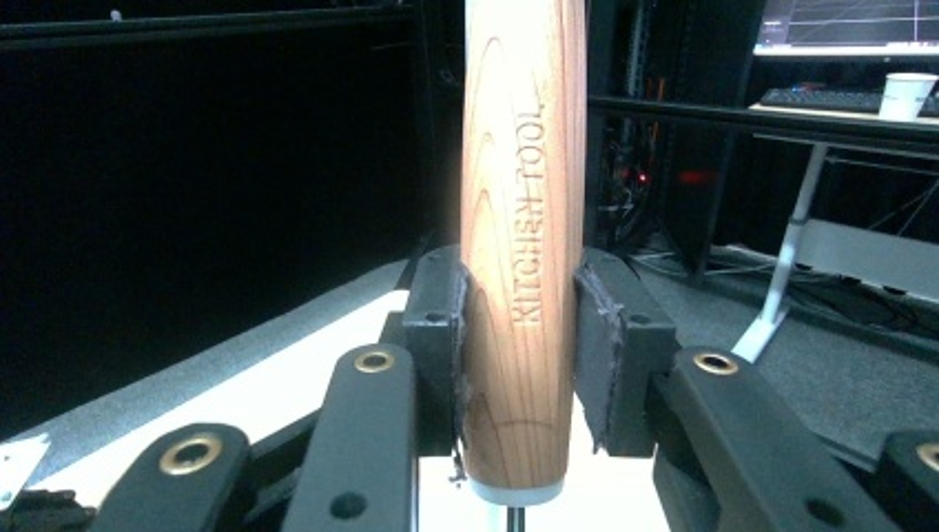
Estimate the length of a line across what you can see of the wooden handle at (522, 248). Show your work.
Actual span ≈ 2.4 cm
Edges: (462, 247), (581, 250)
Apparent span = √((581 - 462)² + (250 - 247)²) = 119 px
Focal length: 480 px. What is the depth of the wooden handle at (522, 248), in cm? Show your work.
Depth = focal length × actual span / apparent span = 480 × 2.4 / 119 = 9.7 cm
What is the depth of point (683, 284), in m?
1.716
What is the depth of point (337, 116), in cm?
135.5
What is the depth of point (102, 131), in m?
0.978
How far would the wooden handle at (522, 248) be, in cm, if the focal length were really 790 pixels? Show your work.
Depth = focal length × actual span / apparent span = 790 × 2.4 / 119 = 15.9 cm
